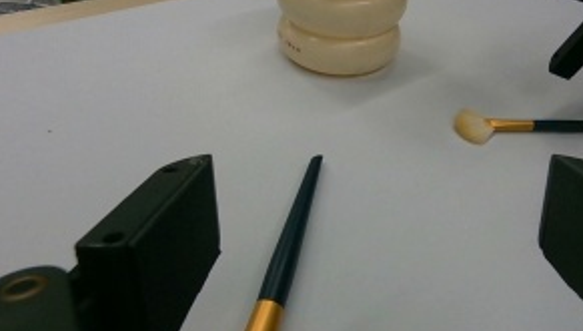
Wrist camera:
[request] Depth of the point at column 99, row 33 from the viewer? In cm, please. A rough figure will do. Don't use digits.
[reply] Thirty-nine centimetres
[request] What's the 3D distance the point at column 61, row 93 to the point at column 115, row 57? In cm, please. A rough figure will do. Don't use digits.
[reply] Six centimetres
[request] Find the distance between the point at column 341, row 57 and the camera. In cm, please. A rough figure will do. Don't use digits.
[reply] Thirty-three centimetres
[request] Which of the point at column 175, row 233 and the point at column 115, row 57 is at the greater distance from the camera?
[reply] The point at column 115, row 57
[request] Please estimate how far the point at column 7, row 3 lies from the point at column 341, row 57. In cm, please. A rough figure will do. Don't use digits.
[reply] One hundred ninety-eight centimetres
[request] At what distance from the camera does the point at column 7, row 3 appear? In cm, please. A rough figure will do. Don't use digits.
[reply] One hundred eighty-four centimetres
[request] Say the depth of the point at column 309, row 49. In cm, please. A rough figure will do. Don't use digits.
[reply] Thirty-three centimetres
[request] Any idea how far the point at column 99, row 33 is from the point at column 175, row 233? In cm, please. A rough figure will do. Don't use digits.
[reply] Thirty-six centimetres
